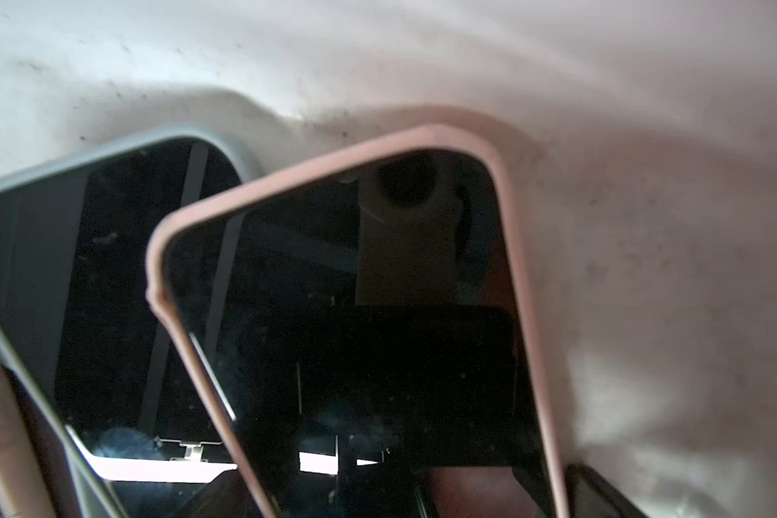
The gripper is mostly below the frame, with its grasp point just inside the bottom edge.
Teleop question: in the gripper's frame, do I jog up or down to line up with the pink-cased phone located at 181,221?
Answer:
up
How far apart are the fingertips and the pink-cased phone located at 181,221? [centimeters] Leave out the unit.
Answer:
8.4
